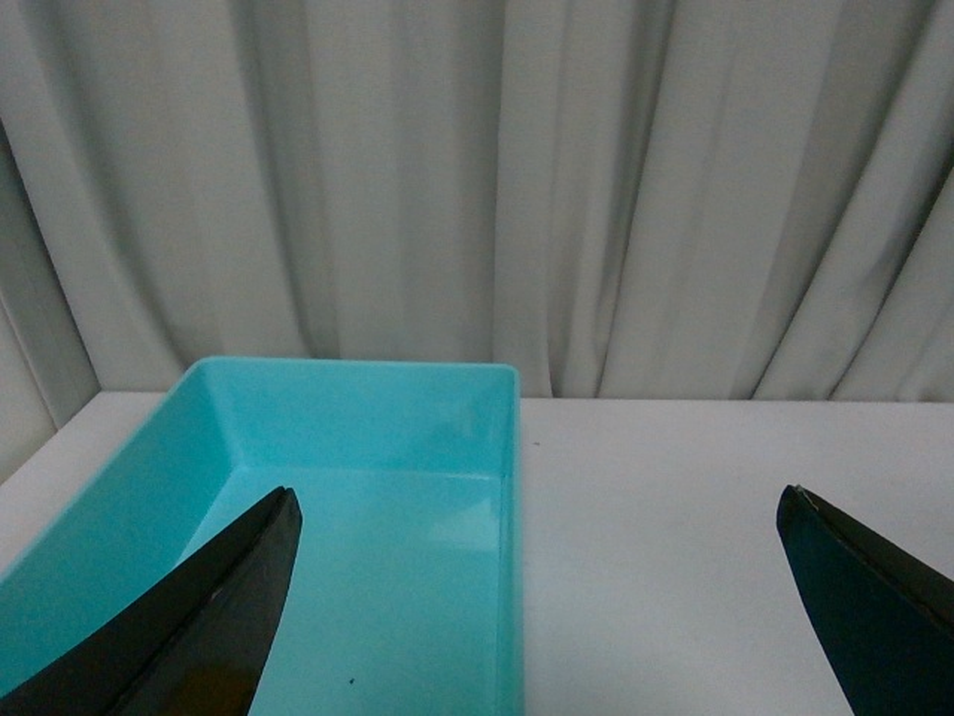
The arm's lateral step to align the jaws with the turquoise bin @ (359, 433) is 10.0 cm to the left.
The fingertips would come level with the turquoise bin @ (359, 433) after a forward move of 30.3 cm.
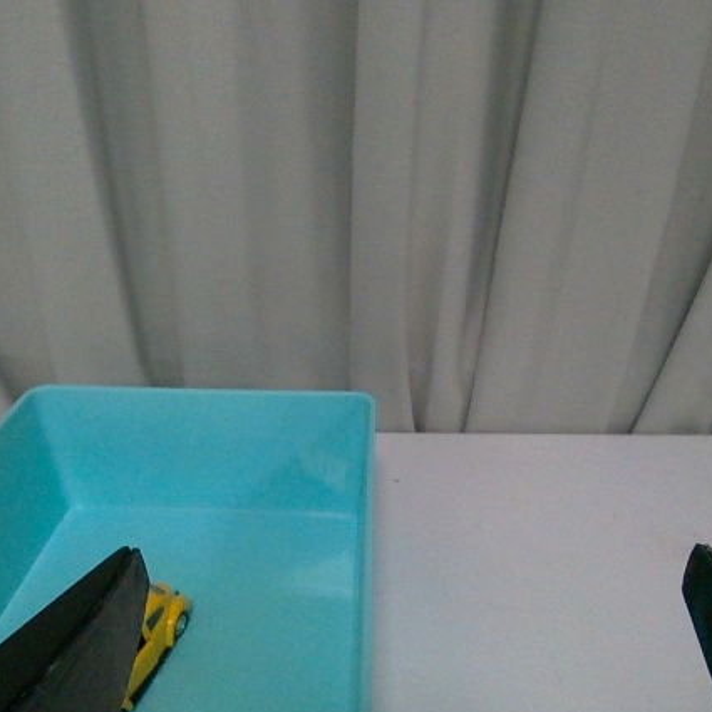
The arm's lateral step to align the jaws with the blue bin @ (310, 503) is 3.3 cm to the left.
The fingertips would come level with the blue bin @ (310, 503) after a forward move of 31.0 cm.
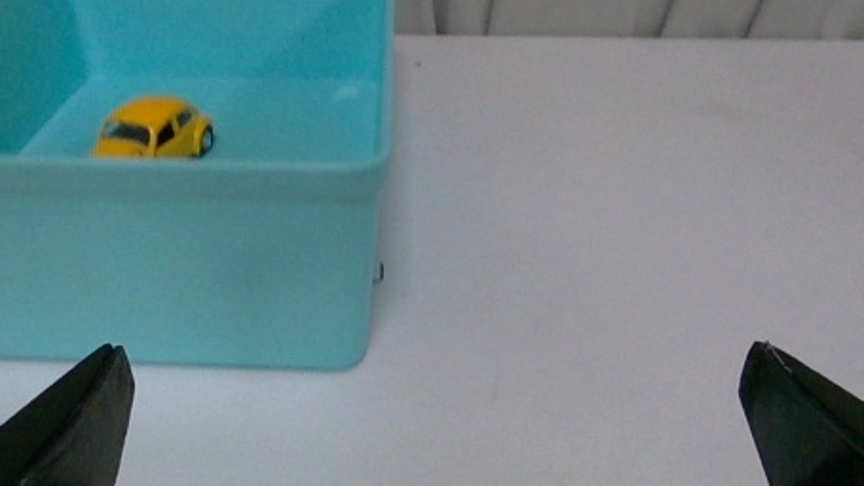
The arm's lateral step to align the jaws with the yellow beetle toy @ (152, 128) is 13.3 cm to the left.
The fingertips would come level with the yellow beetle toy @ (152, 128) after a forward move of 34.4 cm.
